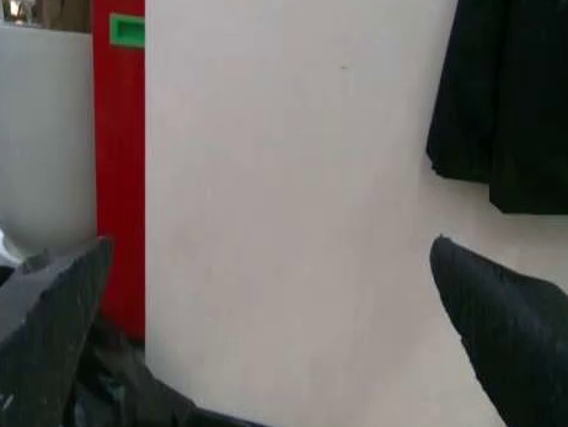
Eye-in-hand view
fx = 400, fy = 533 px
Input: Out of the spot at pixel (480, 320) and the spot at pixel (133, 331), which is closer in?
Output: spot at pixel (480, 320)
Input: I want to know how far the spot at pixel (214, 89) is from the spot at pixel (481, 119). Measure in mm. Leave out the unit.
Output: 333
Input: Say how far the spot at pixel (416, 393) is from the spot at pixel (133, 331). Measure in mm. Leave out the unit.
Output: 536
